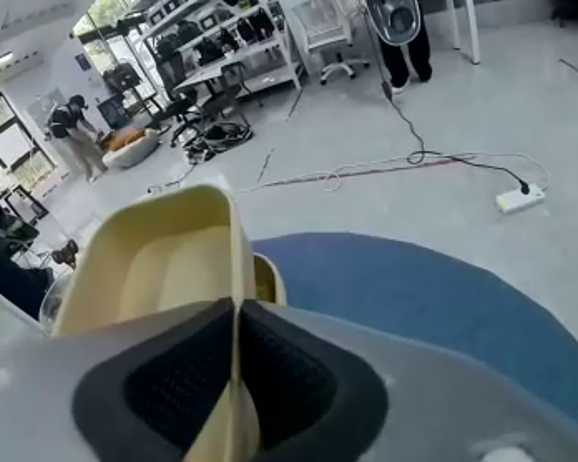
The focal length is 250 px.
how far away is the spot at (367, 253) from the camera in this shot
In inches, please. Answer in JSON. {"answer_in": 8.8}
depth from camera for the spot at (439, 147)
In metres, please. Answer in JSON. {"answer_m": 1.201}
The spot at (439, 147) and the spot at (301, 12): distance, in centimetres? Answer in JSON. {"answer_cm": 176.8}
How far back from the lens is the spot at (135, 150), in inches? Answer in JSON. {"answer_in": 107.8}
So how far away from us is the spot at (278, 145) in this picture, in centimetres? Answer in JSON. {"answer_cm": 179.4}
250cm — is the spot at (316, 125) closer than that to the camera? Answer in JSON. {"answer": true}
